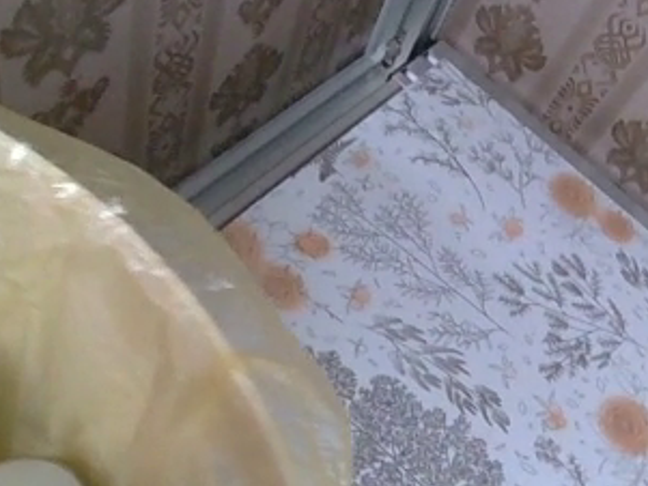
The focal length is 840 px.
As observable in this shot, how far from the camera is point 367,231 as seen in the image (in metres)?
0.56

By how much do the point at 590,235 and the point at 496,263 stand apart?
88 millimetres

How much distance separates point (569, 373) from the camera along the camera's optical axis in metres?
0.54

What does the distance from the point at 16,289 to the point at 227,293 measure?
67 mm

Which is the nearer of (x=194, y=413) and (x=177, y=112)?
(x=194, y=413)

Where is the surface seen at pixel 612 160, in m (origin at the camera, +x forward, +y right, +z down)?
(0.655, 0.233, -0.067)

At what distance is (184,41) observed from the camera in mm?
479

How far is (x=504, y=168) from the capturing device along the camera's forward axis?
24.22 inches

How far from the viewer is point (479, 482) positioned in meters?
0.48

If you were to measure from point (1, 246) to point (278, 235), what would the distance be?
342 millimetres

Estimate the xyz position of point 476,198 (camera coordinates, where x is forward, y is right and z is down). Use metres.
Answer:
(0.594, 0.110, -0.032)

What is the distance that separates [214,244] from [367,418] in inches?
12.86

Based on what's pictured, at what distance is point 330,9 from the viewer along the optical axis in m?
0.59

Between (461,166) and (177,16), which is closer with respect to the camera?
(177,16)

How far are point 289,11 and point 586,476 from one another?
1.148 feet

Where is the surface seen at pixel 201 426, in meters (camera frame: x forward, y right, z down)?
(0.175, -0.024, 0.038)

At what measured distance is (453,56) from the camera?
2.220 feet

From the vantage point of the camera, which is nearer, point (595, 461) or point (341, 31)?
point (595, 461)

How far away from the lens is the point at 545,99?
0.67 m

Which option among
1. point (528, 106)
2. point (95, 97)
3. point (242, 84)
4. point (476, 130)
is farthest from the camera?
point (528, 106)

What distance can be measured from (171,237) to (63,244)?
24 mm

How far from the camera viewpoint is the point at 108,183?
0.18 m

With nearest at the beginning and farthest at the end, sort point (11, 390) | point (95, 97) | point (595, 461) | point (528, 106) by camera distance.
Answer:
point (11, 390), point (95, 97), point (595, 461), point (528, 106)
